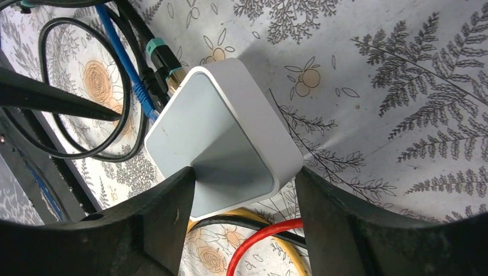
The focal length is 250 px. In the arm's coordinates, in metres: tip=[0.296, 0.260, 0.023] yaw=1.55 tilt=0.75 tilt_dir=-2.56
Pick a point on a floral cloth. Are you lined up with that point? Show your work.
Floral cloth: pixel (366, 67)
Spot straight below the gripper: (245, 171)
Offset right in the picture: about 0.059 m
Offset up in the picture: about 0.060 m
Picture right, in the arm's axes = (cos(yaw), sin(yaw)) = (cos(1.55), sin(1.55)) = (0.021, 1.000)
Picture up, in the arm's axes = (-sin(yaw), cos(yaw)) = (-1.000, 0.021)
Move = offset right * picture right + offset up * picture up = 0.059 * (0.021, 1.000) + 0.060 * (-1.000, 0.021) = (-0.059, 0.060) m
Goal = tip + move = (0.296, 0.260) + (-0.059, 0.060) = (0.237, 0.320) m
Length of the move = sqrt((-0.059)^2 + 0.060^2) = 0.084 m
Lined up (within 0.02 m)? 0.084 >= 0.02, so no
